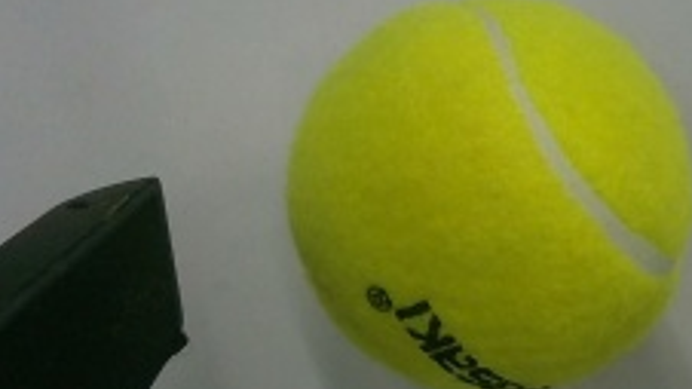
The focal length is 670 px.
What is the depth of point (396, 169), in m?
0.086
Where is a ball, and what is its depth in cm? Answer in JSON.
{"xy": [494, 191], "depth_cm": 8.3}
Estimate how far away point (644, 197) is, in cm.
8.9
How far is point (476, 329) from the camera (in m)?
0.088
